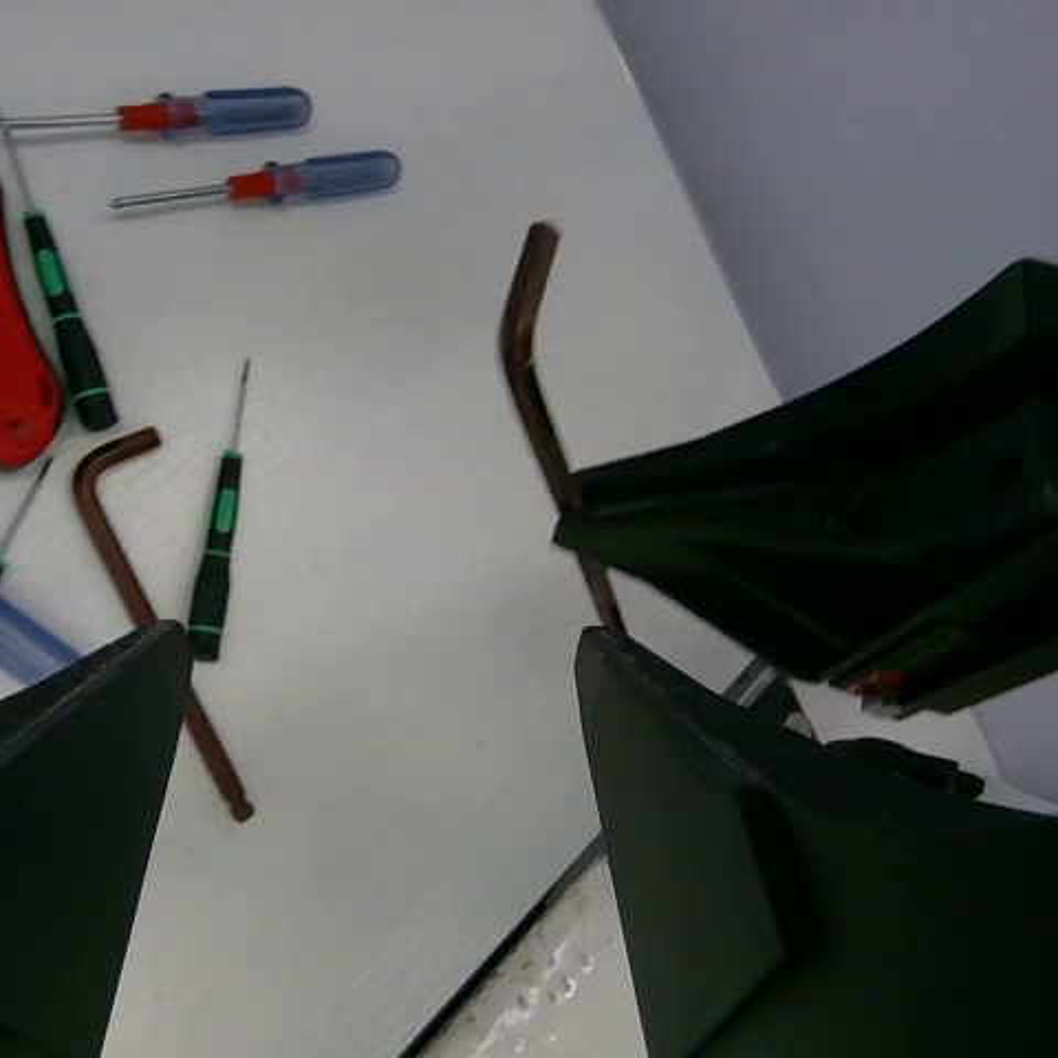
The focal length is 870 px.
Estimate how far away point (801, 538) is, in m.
0.186
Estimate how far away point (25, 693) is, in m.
0.109
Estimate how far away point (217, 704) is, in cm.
38.7
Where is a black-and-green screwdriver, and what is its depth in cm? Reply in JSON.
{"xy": [214, 571], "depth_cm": 38.4}
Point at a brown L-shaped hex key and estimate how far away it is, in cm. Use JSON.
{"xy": [142, 441], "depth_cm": 37.7}
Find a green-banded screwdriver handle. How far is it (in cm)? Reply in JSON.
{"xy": [82, 369], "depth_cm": 36.3}
